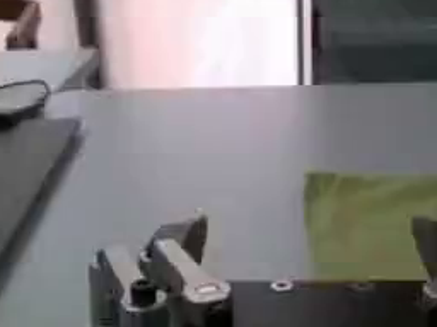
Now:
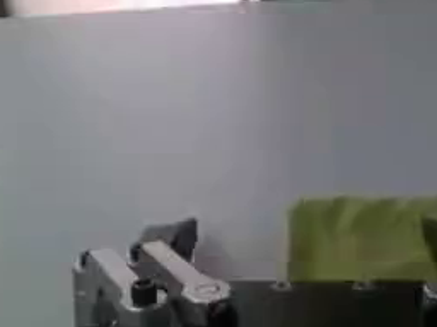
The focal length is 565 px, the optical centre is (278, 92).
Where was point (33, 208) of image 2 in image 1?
[182, 175]
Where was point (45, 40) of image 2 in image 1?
[175, 101]
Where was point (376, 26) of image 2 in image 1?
[382, 102]
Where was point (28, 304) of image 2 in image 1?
[186, 208]
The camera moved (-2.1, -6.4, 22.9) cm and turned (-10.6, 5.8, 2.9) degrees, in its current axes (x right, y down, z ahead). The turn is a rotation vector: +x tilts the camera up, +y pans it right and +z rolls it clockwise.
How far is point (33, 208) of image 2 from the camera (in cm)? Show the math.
Match in image 1: (182, 175)
Lens distortion: small
With the camera's turn undone = (182, 175) rotated by (10.6, -5.8, -2.9) degrees = (125, 77)
Shift in y = 77 - 208 = -131 px
Pixels from centre = 77 - 92 = -15 px
Depth = (focal length * move down - pixels from centre * move ahead) / shift = (565 * (-6.4) - (-15) * 22.9) / (-131) = (-3616 - (-343.5)) / (-131) = -3272.5 / (-131) = 25.0 cm
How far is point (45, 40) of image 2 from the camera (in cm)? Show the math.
Match in image 1: (175, 101)
Lens distortion: small
With the camera's turn undone = (175, 101) rotated by (10.6, -5.8, -2.9) degrees = (111, 1)
Shift in x = 111 - 45 = 66 px
Pixels from centre = 111 - 278 = -167 px
Depth = (focal length * move right - pixels from centre * move ahead) / shift = (565 * (-2.1) - (-167) * 22.9) / 66 = (-1186.5 - (-3824.3)) / 66 = 2637.8 / 66 = 40.0 cm
